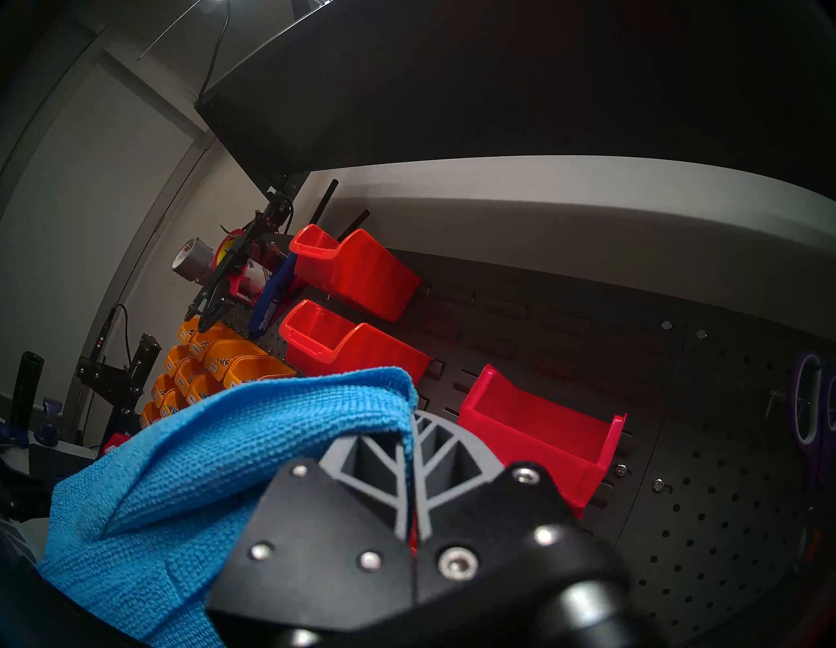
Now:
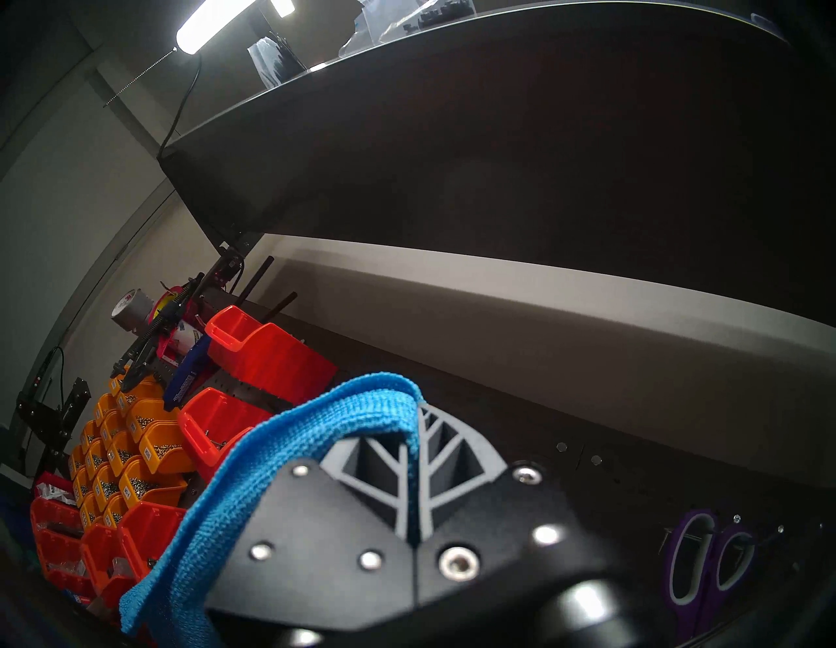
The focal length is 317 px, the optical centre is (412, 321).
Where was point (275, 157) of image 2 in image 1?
[330, 76]
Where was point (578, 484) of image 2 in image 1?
[687, 358]
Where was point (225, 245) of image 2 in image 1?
[272, 190]
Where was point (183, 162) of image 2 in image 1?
[223, 106]
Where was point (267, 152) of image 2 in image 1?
[321, 72]
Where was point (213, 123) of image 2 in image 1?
[260, 52]
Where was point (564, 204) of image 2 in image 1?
[646, 86]
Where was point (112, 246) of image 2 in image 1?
[149, 219]
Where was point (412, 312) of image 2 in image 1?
[478, 228]
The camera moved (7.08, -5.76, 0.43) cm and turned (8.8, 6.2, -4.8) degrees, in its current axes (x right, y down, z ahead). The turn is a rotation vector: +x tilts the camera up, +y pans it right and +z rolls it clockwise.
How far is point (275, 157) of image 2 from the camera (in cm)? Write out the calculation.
Same point in image 1: (330, 76)
Lens distortion: too large to triangulate
Depth by eye: about 47.6 cm
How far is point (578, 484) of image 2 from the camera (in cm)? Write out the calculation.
Same point in image 1: (687, 358)
Lens distortion: too large to triangulate
Depth by eye: about 28.6 cm
